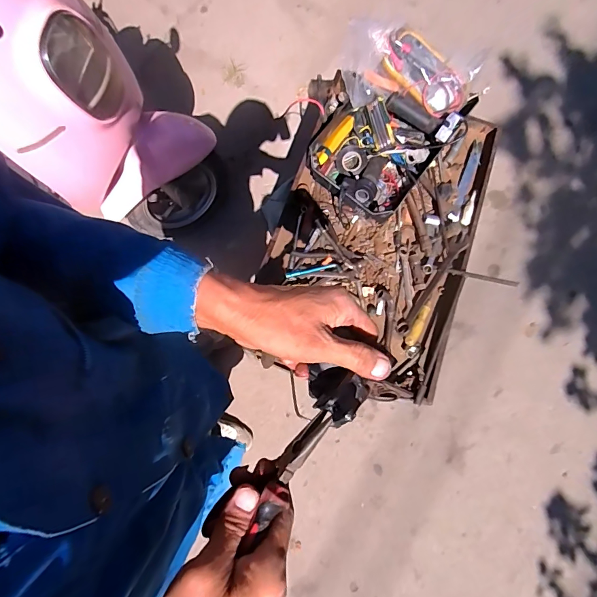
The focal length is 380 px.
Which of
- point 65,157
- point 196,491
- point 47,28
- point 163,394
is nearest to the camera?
point 163,394

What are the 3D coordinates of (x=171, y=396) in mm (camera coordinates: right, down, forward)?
(-138, 106, 416)

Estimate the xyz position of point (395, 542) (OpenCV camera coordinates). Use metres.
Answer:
(0.325, 0.819, 1.284)

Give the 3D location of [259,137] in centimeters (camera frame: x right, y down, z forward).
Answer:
(-15.9, -65.4, 155.4)

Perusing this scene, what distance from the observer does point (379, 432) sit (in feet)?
4.403

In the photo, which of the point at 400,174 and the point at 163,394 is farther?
the point at 400,174

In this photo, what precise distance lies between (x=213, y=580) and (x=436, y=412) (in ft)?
4.127

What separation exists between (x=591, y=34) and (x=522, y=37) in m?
0.308

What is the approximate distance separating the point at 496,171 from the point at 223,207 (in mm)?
1098

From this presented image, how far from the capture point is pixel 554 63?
1622 millimetres

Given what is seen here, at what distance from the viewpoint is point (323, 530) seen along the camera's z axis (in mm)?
1288

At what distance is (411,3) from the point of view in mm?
1684

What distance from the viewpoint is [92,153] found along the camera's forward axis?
88.7cm

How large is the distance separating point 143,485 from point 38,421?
0.121 m

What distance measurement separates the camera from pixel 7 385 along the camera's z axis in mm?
226

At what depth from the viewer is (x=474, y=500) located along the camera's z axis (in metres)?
1.310

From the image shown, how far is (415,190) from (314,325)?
2.116 ft

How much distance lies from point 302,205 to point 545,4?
5.611 ft

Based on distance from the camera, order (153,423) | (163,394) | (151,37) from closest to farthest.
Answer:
(153,423), (163,394), (151,37)

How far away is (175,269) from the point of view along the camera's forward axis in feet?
0.987

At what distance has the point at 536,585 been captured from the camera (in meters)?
1.250

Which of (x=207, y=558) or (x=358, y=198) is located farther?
(x=358, y=198)

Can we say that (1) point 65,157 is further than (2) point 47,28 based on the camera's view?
Yes
